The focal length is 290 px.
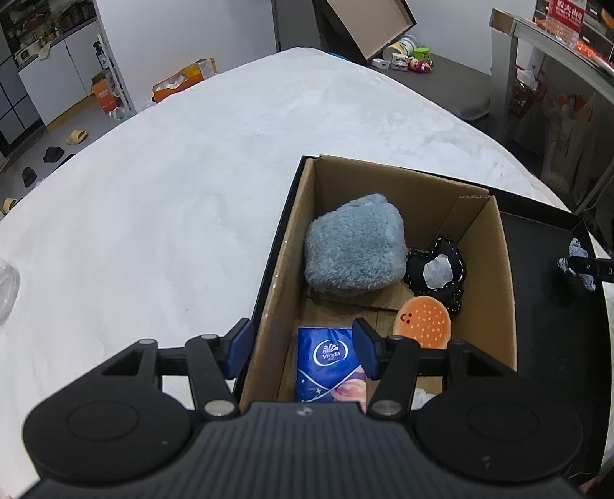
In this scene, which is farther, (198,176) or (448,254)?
(198,176)

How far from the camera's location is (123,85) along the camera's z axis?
1094 mm

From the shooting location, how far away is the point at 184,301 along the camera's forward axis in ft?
0.88

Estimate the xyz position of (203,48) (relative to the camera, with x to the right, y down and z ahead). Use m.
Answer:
(-0.526, -1.098, 1.151)

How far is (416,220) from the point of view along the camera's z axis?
23.8 cm

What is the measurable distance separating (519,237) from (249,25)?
1668 millimetres

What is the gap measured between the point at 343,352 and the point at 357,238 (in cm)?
8.3

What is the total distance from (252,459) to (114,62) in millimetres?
1627

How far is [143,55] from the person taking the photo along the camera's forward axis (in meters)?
0.99

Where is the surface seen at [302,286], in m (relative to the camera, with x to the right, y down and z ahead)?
(0.001, 0.027, 0.248)

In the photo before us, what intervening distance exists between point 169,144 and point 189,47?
46.48 inches

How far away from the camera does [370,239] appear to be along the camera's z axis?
0.612 feet

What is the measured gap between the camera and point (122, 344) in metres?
0.24

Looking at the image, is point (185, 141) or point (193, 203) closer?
point (193, 203)

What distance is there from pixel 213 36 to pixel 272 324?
1.62m

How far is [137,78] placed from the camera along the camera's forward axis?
1064 mm

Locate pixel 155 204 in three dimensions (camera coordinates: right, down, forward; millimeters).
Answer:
(-200, -70, 347)

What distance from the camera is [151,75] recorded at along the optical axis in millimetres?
1096

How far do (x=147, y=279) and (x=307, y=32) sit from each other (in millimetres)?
1517

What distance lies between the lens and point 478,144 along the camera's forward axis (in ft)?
1.20

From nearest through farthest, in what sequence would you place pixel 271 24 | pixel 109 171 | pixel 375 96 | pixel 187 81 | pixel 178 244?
pixel 178 244 → pixel 109 171 → pixel 375 96 → pixel 187 81 → pixel 271 24

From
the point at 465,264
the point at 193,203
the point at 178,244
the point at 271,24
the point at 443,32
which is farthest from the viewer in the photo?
the point at 271,24
